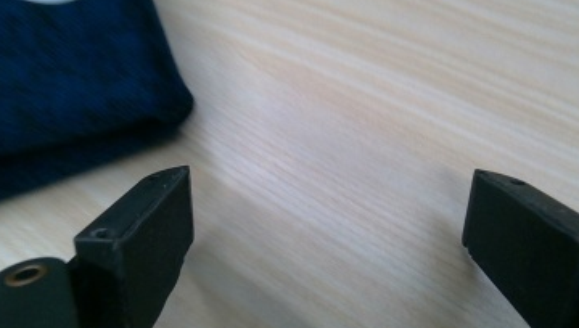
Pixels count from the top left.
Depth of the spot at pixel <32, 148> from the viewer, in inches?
Around 4.8 in.
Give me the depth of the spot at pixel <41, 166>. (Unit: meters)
About 0.120 m.
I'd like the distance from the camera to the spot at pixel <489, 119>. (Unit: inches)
Somewhere near 5.0 in.
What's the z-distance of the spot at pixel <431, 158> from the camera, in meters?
0.120 m, roughly.
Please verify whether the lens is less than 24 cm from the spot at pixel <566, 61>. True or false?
True.
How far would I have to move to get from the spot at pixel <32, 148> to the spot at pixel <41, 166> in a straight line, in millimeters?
Best guess: 8 mm.
